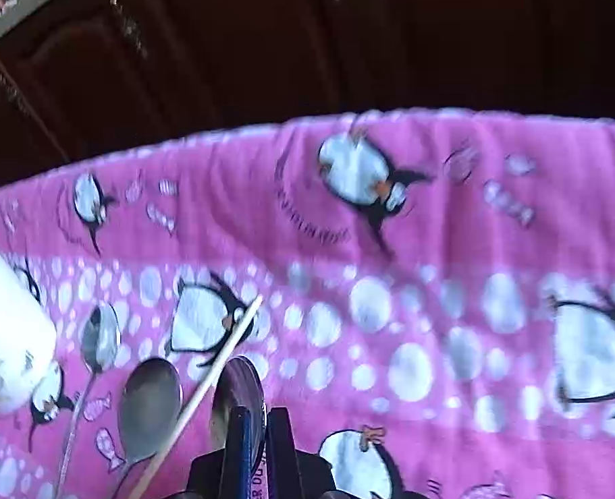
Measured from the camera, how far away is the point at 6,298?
19.9cm

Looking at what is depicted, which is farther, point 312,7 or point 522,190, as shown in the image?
point 312,7

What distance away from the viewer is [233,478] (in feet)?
0.26

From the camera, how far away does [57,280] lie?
268 millimetres

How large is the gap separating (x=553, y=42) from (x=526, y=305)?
2.285ft

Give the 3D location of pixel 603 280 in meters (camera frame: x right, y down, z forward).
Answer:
(0.128, 0.007, 0.145)

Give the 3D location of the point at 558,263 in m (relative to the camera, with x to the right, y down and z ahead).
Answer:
(0.107, 0.002, 0.155)

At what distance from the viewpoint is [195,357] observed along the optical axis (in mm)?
197

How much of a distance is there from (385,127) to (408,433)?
13.8cm

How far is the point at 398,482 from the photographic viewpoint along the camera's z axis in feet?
0.44

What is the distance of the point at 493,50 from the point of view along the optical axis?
64.0cm

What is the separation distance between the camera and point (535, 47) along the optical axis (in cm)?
61.2

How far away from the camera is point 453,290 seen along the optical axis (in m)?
0.17

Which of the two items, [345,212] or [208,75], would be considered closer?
[345,212]

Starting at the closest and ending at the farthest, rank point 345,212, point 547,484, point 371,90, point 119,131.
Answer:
point 547,484, point 345,212, point 371,90, point 119,131

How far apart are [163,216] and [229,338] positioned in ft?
0.30

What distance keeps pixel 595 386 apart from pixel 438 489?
0.251ft

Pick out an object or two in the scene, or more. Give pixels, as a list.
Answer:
- silver spoon (242, 386)
